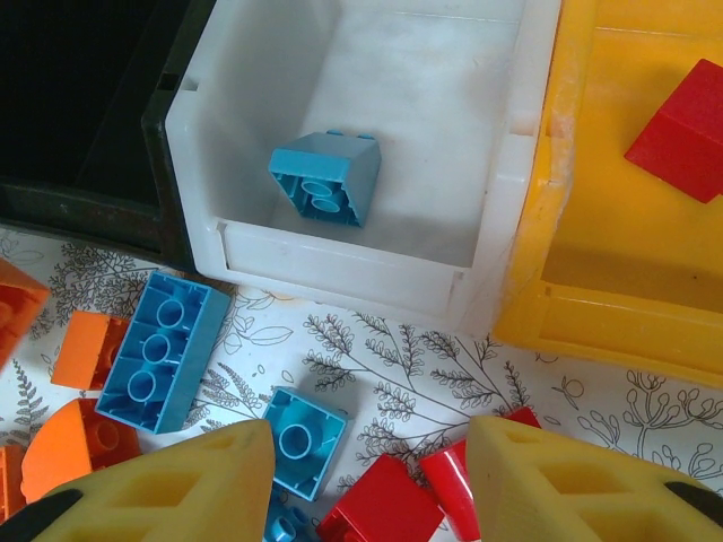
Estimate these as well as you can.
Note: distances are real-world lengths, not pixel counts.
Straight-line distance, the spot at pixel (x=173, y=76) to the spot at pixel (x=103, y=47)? 13.1 cm
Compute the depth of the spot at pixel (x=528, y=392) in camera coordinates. 17.9 cm
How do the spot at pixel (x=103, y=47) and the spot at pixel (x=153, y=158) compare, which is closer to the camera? The spot at pixel (x=153, y=158)
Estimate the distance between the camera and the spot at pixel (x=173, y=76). 15.5 cm
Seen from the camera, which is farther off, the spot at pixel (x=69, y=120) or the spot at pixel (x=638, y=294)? The spot at pixel (x=69, y=120)
